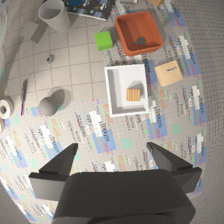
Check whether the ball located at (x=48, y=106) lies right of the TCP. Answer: No
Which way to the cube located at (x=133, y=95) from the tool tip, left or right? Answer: Hmm, right.
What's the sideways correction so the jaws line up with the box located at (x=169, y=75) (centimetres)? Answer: Probably 17.9cm right.
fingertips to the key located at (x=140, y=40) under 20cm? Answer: No
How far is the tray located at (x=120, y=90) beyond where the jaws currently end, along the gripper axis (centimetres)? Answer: Something like 26.3cm.
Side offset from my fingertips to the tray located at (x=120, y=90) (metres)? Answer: That's 0.039m right.
